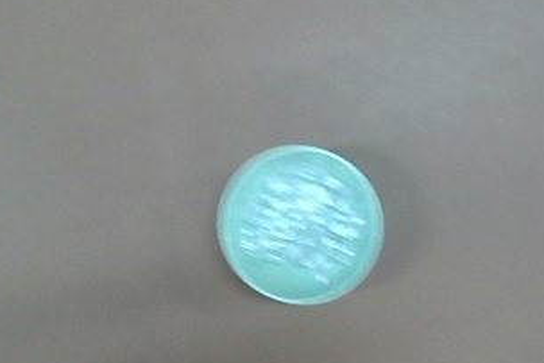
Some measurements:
The camera depth at the green bowl is 24.1 inches.
The span of the green bowl from edge to edge is 5.5 inches.
